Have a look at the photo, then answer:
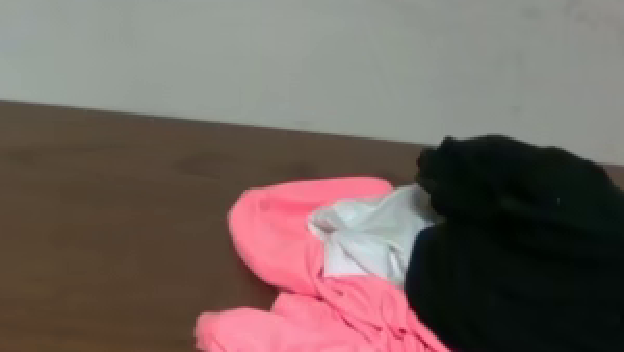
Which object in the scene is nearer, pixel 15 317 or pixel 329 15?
pixel 15 317

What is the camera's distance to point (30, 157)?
0.502 m

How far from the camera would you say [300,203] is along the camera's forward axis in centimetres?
47.9

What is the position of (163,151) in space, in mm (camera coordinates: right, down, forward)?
(-124, -21, 549)

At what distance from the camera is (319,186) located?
50.4 cm

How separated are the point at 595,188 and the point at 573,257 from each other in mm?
90

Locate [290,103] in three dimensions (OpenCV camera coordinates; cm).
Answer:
(-2.2, -6.5, 61.8)

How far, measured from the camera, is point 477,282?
349 mm

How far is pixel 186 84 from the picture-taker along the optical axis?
59.8 cm

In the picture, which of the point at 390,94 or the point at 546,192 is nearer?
the point at 546,192

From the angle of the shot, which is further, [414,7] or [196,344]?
[414,7]

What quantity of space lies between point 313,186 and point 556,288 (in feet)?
0.681

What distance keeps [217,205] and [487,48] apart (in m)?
0.284

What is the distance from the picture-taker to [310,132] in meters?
0.634

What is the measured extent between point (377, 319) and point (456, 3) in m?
0.334

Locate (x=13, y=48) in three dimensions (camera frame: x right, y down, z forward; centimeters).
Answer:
(-26.0, -11.2, 56.4)

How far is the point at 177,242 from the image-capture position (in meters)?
0.438

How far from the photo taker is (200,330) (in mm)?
347

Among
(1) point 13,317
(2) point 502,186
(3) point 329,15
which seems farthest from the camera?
(3) point 329,15

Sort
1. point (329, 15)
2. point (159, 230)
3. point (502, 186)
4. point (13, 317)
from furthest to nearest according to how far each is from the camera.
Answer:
point (329, 15) → point (159, 230) → point (502, 186) → point (13, 317)

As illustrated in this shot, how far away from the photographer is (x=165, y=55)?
1.915 ft

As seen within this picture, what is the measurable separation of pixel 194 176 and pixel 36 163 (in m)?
0.122

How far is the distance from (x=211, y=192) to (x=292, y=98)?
150 millimetres
